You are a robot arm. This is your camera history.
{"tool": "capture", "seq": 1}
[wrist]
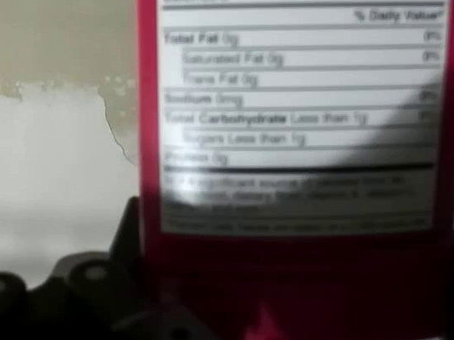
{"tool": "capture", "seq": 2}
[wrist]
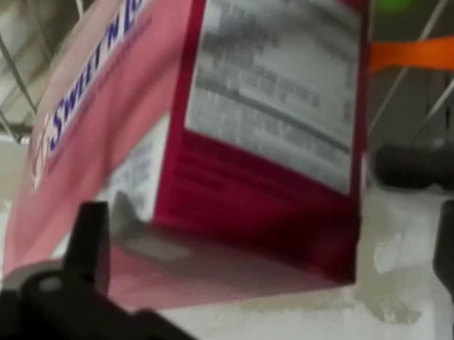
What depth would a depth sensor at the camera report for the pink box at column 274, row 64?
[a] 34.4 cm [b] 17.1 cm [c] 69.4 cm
[b]
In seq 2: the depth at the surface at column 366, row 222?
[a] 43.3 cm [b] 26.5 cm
[a]
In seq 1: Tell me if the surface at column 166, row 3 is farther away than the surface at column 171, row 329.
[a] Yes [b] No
[a]
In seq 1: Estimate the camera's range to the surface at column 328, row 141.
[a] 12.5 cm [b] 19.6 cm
[a]
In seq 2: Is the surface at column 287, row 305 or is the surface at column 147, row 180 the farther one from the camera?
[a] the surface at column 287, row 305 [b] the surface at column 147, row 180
[a]
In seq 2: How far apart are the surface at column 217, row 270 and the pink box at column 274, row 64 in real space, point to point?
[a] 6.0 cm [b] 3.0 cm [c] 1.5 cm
[a]
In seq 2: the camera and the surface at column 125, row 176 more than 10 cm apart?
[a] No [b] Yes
[b]
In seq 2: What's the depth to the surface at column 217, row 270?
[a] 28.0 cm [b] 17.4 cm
[b]
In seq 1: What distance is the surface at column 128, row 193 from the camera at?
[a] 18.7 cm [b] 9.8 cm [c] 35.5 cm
[c]
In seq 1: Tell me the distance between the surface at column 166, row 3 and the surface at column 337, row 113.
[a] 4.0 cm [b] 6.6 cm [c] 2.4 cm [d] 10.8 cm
[a]
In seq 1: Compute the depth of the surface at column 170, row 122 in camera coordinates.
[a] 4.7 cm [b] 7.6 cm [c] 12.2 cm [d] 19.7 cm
[c]
